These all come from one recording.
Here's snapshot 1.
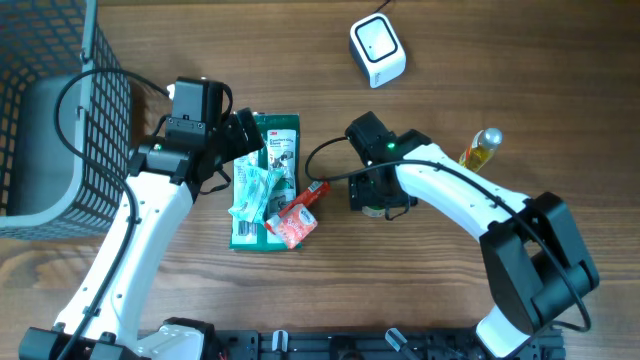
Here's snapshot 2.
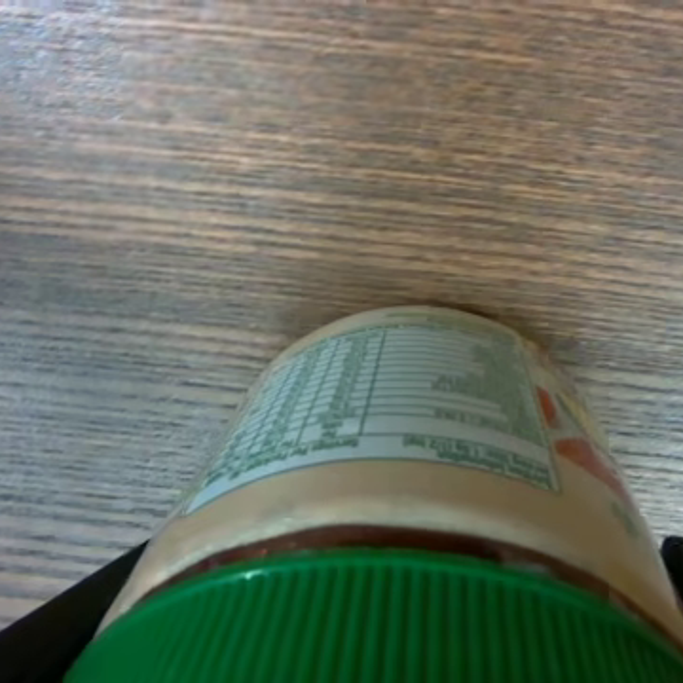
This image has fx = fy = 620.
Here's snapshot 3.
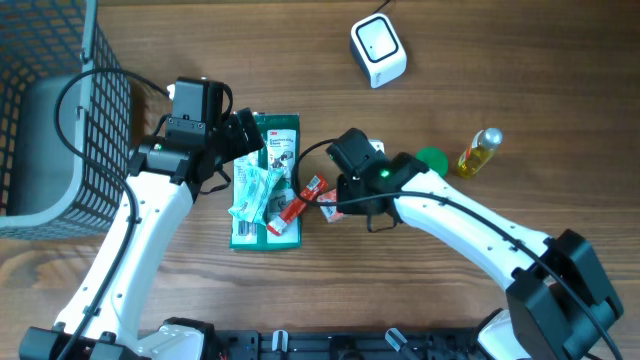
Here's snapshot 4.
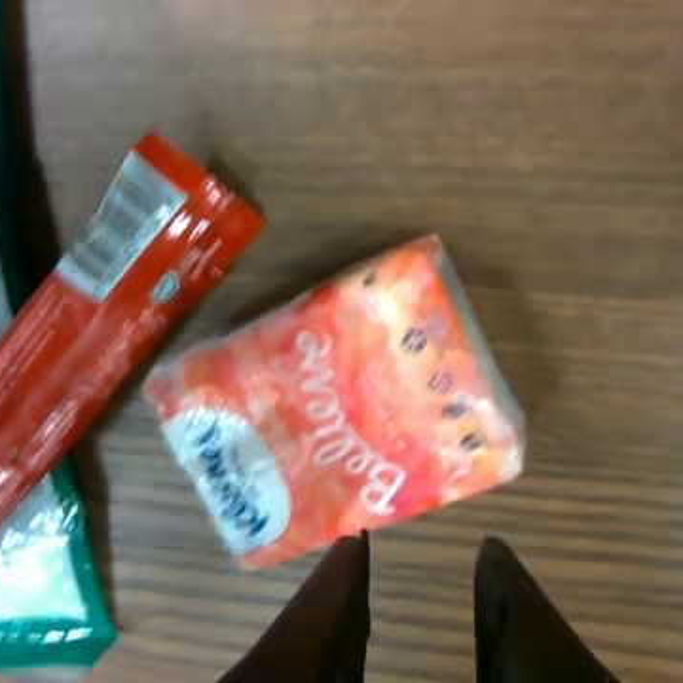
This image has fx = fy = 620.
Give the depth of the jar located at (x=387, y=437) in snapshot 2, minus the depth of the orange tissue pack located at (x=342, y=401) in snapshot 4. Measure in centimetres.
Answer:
-5.6
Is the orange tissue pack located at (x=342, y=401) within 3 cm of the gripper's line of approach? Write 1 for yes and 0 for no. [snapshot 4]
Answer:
1
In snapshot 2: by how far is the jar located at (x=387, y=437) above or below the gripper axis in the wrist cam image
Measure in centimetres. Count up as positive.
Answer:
3.3
